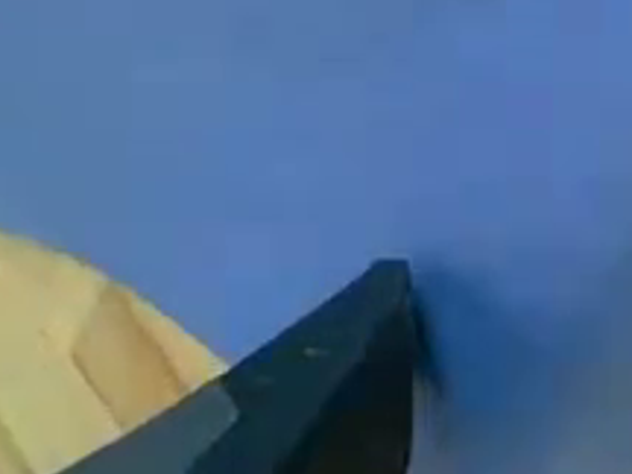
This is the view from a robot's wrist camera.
Point 507,235 sits 11.1 cm from the camera.
Point 560,112 sits 10.1 cm from the camera.
Point 203,121 sits 14.9 cm from the camera.
Point 595,144 sits 9.9 cm from the camera.
Point 288,343 sits 8.4 cm from the camera.
Point 182,457 sits 6.6 cm from the camera.
Point 147,229 appears at a camera distance of 16.9 cm.
The direct distance between point 147,229 and point 182,457 works out to 10.6 cm.
